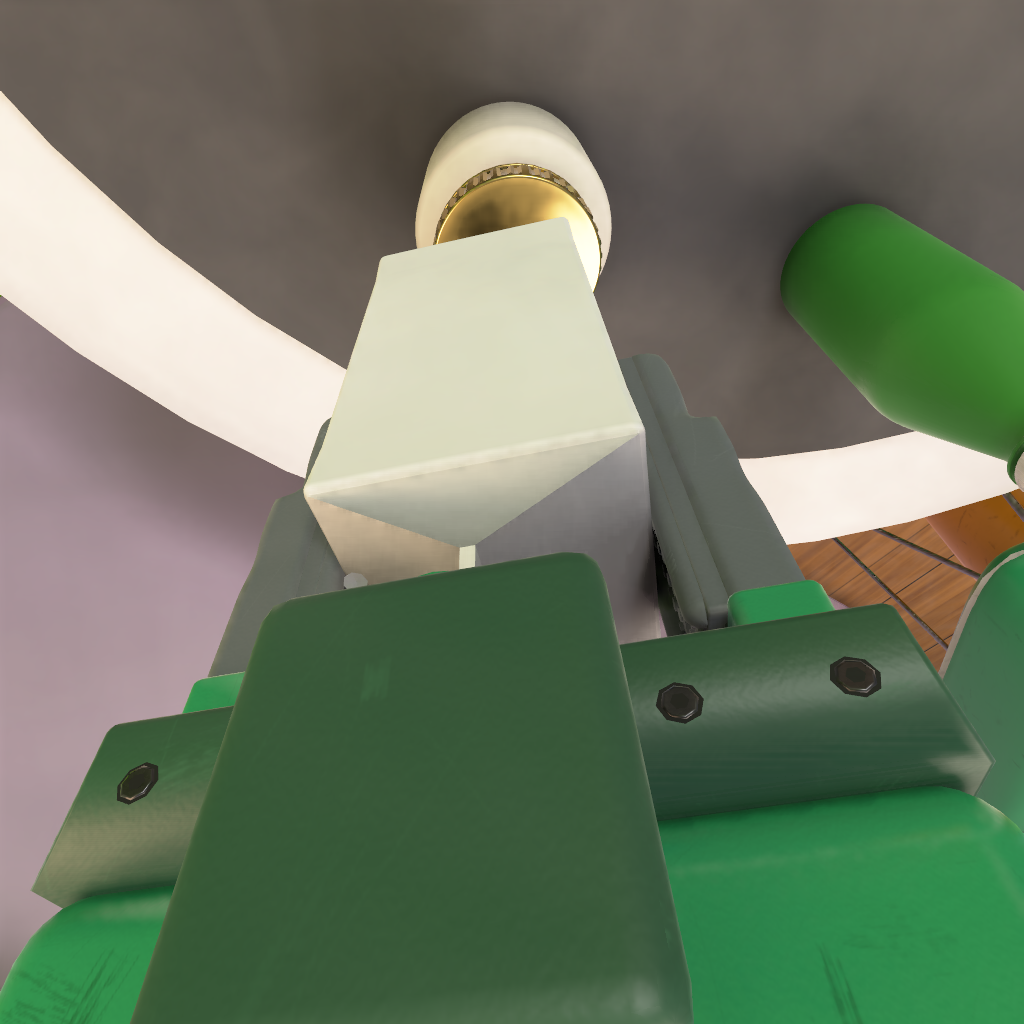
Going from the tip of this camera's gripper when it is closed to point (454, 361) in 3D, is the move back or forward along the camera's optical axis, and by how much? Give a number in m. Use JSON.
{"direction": "back", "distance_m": 0.034}

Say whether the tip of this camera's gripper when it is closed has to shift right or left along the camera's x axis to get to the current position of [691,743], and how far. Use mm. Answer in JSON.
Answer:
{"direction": "right", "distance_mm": 21}

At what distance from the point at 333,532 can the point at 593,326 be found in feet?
0.205

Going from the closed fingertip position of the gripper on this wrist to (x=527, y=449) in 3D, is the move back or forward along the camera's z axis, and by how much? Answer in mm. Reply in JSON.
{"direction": "back", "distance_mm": 60}

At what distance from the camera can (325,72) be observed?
257mm

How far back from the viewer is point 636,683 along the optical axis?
0.070 metres

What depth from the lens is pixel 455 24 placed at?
249mm

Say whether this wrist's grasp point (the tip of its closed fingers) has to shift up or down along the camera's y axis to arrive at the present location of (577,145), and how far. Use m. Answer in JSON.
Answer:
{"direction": "up", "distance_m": 0.118}

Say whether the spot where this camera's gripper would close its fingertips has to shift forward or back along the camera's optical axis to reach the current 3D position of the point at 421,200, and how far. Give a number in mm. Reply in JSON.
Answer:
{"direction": "forward", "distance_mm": 81}

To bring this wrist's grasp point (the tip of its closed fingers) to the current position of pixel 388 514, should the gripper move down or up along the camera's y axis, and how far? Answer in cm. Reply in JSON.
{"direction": "down", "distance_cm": 1.9}

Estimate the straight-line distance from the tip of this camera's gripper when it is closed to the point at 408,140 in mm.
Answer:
185

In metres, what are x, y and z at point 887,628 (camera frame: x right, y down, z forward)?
(0.040, 0.012, 0.069)

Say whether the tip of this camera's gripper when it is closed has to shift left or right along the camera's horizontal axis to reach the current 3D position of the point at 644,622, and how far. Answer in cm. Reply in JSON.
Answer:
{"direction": "right", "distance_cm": 2.8}

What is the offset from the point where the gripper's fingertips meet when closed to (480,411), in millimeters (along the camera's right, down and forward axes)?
(-2, 2, -49)

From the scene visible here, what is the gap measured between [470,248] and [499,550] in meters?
0.114

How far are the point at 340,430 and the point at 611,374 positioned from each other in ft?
0.157

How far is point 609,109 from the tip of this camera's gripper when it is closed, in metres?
0.191

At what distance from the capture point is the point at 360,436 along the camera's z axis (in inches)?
4.33

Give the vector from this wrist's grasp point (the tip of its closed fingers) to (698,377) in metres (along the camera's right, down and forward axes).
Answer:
(0.105, -0.054, 0.195)

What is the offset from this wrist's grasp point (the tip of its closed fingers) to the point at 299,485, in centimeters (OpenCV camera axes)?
(-25.4, -1.3, 62.3)
